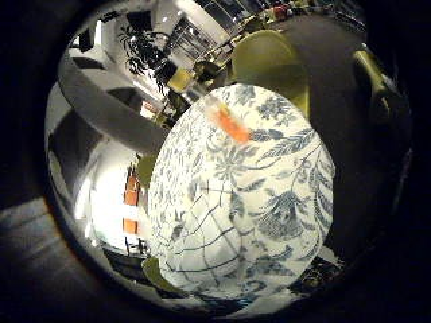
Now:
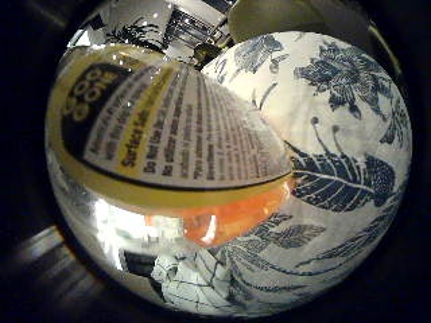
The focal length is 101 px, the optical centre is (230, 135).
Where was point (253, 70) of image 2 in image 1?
[242, 104]
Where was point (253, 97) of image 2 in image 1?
[241, 115]
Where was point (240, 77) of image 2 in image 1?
[237, 106]
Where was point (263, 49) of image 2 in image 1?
[248, 94]
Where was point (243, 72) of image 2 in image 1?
[238, 103]
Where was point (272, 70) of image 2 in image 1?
[249, 106]
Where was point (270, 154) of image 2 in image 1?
[243, 125]
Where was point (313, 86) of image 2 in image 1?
[259, 113]
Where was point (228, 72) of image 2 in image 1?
[231, 101]
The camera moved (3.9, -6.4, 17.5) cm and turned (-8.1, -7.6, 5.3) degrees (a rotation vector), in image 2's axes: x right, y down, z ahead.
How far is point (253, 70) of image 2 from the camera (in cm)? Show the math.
Match in image 1: (242, 104)
Lens distortion: too large to triangulate
Depth ≈ 10.9 cm
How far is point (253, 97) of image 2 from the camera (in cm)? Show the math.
Match in image 1: (241, 115)
Lens distortion: small
Without the rotation = (241, 115) rotated by (8.1, 7.6, -5.3) degrees = (253, 97)
Disparity in x = 253 − 253 = 0 px, too small to triangulate
Depth ≈ 9.8 cm
